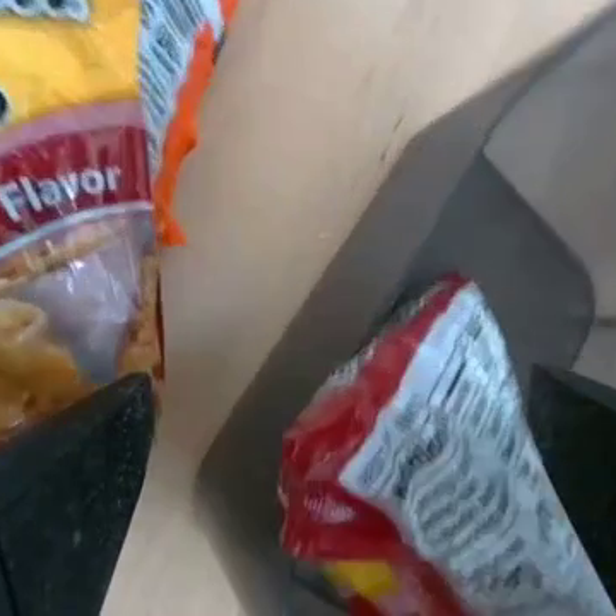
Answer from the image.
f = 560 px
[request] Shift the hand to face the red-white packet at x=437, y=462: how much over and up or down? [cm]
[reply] right: 2.4 cm and down: 2.2 cm
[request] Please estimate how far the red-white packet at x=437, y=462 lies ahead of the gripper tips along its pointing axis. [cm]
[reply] 0.9 cm
